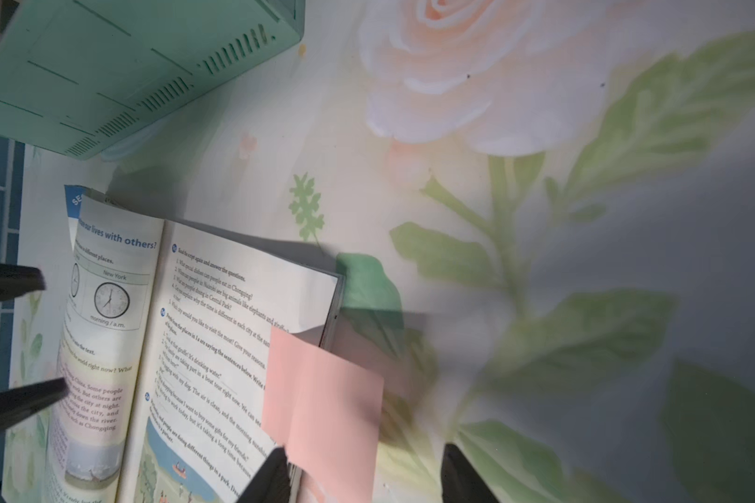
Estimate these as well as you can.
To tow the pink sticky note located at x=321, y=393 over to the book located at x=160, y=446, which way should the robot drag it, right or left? left
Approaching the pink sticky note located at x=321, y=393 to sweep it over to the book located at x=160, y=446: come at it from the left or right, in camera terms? right
